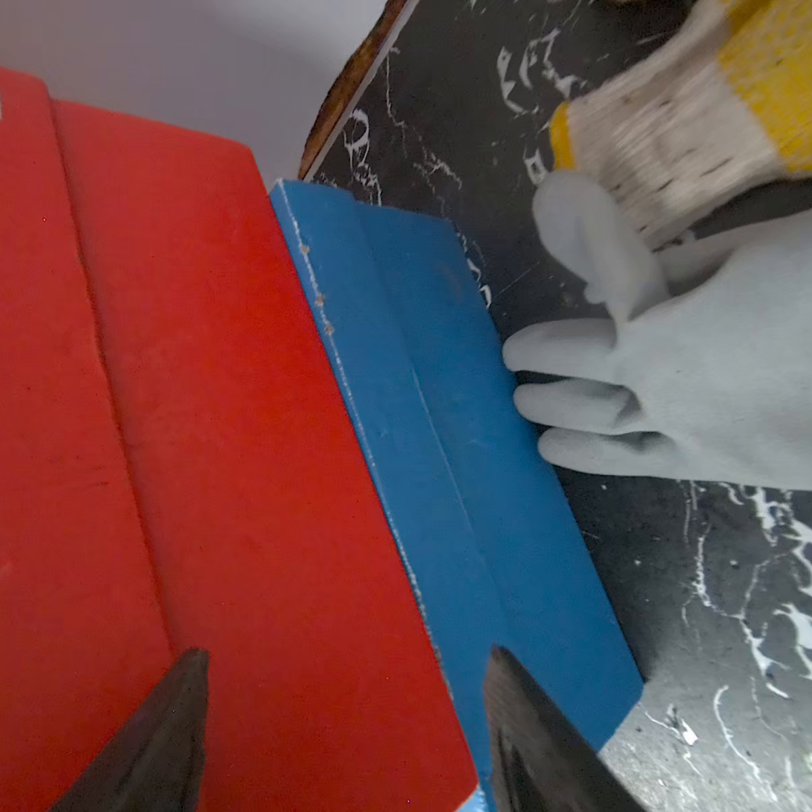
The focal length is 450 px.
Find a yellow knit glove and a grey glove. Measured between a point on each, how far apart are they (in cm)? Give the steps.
Yellow knit glove: pixel (772, 105), depth ≈ 14.6 cm
Grey glove: pixel (808, 387), depth ≈ 14.1 cm
Difference across the image ≈ 8.5 cm
Depth difference = 14.6 − 14.1 = 0.5 cm
Total distance = √(difference across the image² + depth difference²) = √(8.5² + 0.5²) = 8.5 cm
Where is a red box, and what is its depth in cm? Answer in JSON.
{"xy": [209, 421], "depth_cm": 13.8}
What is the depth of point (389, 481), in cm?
16.7
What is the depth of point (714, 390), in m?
0.15
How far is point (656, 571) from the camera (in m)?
0.20
